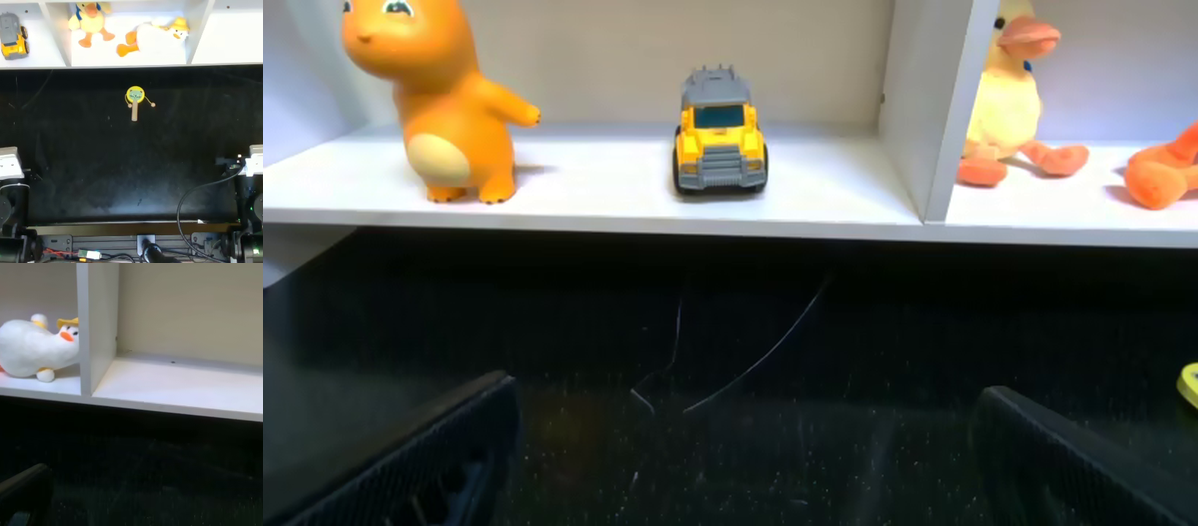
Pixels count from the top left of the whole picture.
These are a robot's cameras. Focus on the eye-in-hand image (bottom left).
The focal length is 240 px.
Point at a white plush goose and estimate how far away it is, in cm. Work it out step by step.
Position in the image: (36, 346)
Endpoints: (14, 375), (20, 320)
Apparent span = sqrt((20 - 14)**2 + (375 - 320)**2) = 55 px
Physical span ~ 7.3 cm
Distance from the camera = focal length * physical span / apparent span = 240 * 7.3 / 55 = 31.9 cm
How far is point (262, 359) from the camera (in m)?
0.493
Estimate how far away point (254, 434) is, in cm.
41.2
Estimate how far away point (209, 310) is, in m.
0.441
